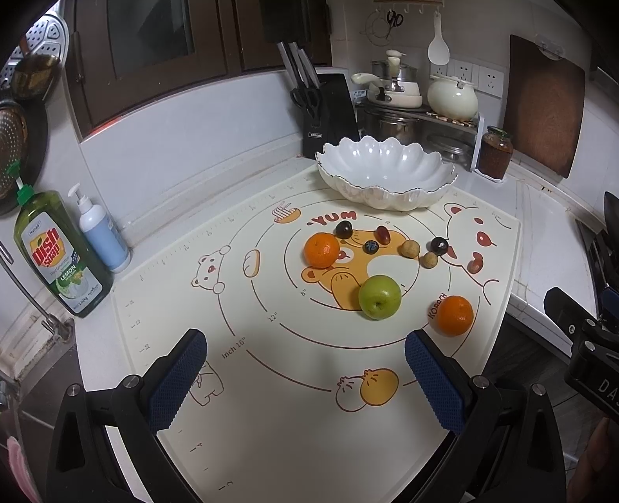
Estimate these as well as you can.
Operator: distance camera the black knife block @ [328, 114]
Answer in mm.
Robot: 514
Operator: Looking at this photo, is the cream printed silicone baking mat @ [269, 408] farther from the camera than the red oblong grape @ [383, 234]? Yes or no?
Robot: no
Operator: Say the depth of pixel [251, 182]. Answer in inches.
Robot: 21.4
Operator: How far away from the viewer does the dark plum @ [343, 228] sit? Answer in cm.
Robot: 35.8
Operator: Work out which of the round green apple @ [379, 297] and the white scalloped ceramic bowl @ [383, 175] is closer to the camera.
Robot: round green apple
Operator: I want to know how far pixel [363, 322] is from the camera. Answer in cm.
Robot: 26.3
